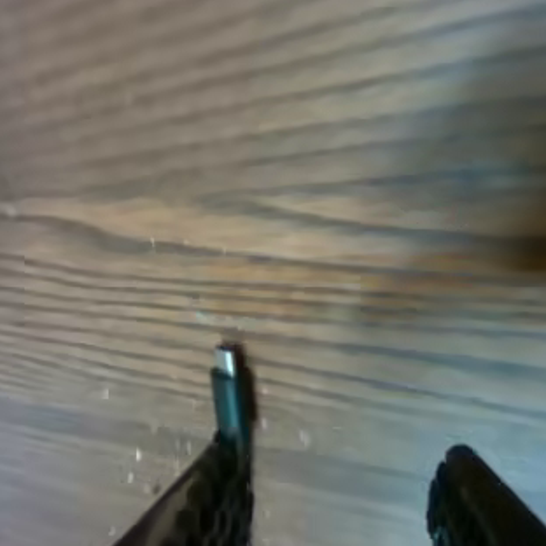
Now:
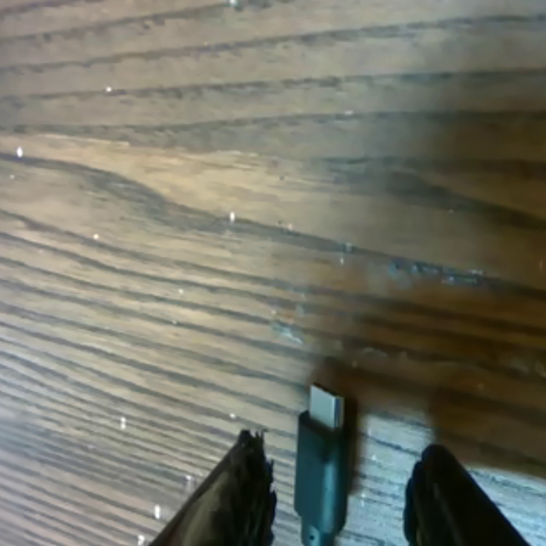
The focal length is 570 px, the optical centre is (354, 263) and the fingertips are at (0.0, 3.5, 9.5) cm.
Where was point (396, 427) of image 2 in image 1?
[273, 369]
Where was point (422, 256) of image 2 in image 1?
[269, 252]
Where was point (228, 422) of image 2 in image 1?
[171, 382]
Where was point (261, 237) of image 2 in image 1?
[172, 252]
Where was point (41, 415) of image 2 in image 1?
[49, 397]
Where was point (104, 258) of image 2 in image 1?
[76, 279]
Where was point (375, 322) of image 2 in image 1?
[249, 300]
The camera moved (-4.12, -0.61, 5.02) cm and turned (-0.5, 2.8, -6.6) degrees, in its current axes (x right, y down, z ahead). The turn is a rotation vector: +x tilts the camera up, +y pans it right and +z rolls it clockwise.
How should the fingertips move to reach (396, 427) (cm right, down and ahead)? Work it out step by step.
Match in image 1: (273, 369)
Lens distortion: small
Corrected for the turn = (273, 369) rotated by (0.5, -2.8, 6.6) degrees = (233, 353)
Shift in x = 233 - 396 = -163 px
Pixels from centre = 233 - 354 = -121 px
Depth = (focal length * move right - pixels from centre * move ahead) / shift = (570 * (-4.12) - (-121) * 5.02) / (-163) = (-2348.4 - (-607.42)) / (-163) = -1740.98 / (-163) = 10.7 cm
Right of the camera = (x - centre x) * depth / focal length = (396 - 354) * 10.7 / 570 = 0.8 cm
Down from the camera = (y - centre y) * depth / focal length = (427 - 263) * 10.7 / 570 = 3.1 cm
Offset = (right, down, depth) - fingertips = (0.8, 3.1, 10.7) - (0.0, 3.5, 9.5) = (0.8, -0.4, 1.2) cm
Would the fingertips close on that exact spot? maybe
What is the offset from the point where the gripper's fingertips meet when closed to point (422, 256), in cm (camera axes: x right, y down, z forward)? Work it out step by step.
Match in image 1: (269, 252)
Lens distortion: small
Corrected for the turn = (269, 252) rotated by (0.5, -2.8, 6.6) degrees = (242, 236)
Shift in x = 242 - 422 = -180 px
Pixels from centre = 242 - 354 = -112 px
Depth = (focal length * move right - pixels from centre * move ahead) / shift = (570 * (-4.12) - (-112) * 5.02) / (-180) = (-2348.4 - (-562.24)) / (-180) = -1786.16 / (-180) = 9.9 cm
Right of the camera = (x - centre x) * depth / focal length = (422 - 354) * 9.9 / 570 = 1.2 cm
Down from the camera = (y - centre y) * depth / focal length = (256 - 263) * 9.9 / 570 = -0.1 cm
Offset = (right, down, depth) - fingertips = (1.2, -0.1, 9.9) - (0.0, 3.5, 9.5) = (1.2, -3.6, 0.4) cm
Would the fingertips close on that exact spot? no
